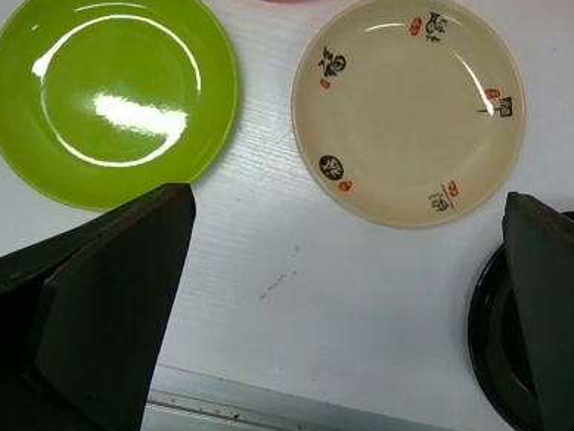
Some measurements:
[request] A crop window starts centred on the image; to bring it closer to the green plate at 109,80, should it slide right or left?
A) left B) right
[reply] A) left
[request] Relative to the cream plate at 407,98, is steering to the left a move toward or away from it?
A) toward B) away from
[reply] B) away from
